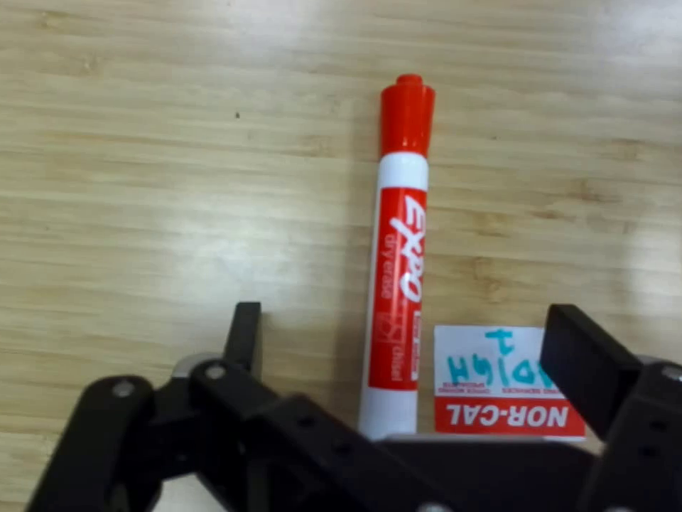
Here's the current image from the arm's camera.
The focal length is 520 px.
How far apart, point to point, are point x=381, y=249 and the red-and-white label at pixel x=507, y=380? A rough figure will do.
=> 6 centimeters
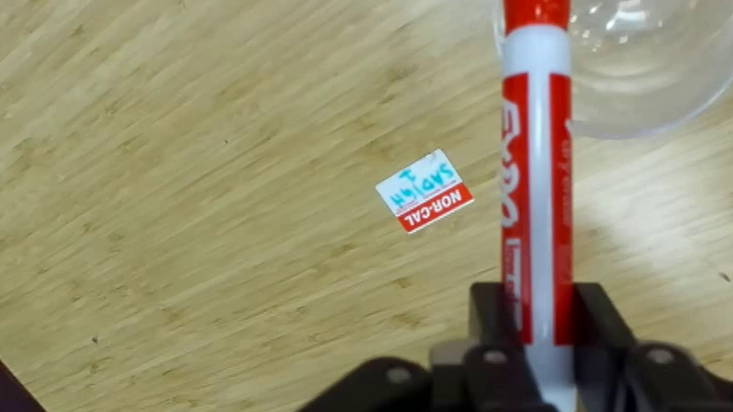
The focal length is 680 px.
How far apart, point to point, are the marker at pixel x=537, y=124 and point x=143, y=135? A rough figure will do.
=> 36 centimeters
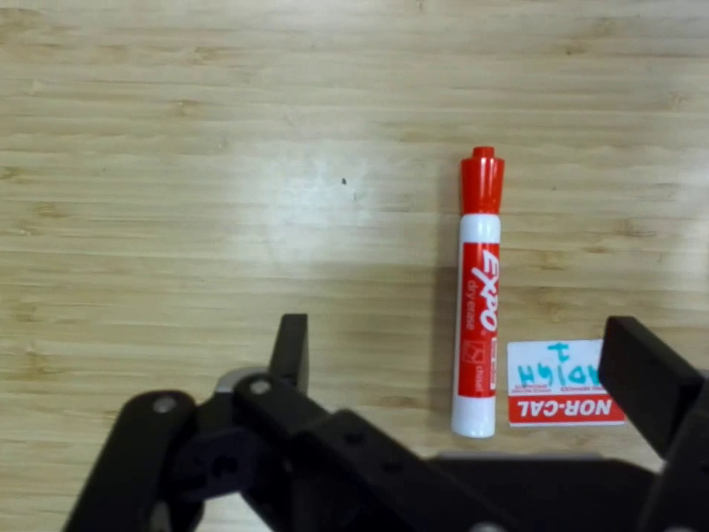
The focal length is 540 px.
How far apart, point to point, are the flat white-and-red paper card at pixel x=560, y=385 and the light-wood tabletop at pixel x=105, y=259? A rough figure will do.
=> 21 centimeters
